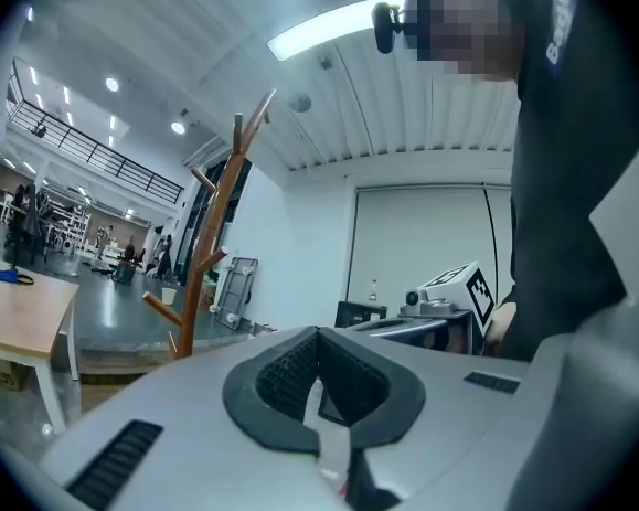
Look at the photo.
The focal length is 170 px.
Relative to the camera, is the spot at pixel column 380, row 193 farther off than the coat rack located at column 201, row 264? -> Yes
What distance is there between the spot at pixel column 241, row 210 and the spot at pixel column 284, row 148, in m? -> Approximately 1.60 metres.
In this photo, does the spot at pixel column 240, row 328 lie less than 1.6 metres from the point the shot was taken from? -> No
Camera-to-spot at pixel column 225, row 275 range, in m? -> Around 2.70 metres.
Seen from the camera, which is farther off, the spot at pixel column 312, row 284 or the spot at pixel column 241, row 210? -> The spot at pixel column 241, row 210 is further away.
